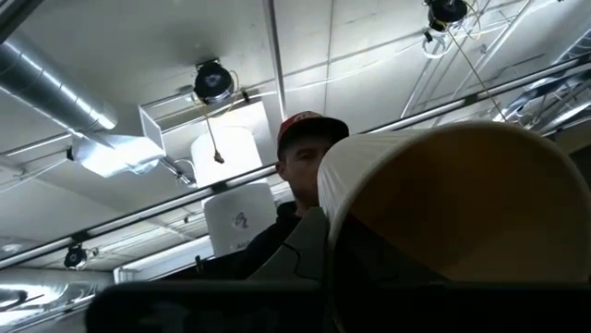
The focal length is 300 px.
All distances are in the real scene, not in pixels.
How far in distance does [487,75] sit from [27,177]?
5242 millimetres

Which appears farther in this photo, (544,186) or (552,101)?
(552,101)

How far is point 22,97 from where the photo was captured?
1.71 metres

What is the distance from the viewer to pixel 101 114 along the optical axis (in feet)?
6.98

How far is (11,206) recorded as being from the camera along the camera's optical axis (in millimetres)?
3093

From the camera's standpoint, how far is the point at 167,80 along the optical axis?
236.9 cm

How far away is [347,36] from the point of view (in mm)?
2681

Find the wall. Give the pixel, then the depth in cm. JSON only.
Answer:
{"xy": [51, 217], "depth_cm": 349.7}

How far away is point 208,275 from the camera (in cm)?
202.4

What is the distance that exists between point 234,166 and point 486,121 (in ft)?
8.80

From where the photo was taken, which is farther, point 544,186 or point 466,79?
point 466,79

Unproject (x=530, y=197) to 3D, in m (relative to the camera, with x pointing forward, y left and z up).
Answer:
(0.106, -0.083, -0.010)

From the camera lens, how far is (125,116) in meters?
2.39

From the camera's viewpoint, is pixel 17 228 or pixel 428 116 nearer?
pixel 428 116

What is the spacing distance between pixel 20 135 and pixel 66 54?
0.99 m

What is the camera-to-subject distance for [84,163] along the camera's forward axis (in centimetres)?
235.9

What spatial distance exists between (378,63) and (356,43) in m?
0.46

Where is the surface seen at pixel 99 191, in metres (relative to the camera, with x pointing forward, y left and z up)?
(3.379, 2.243, -0.271)
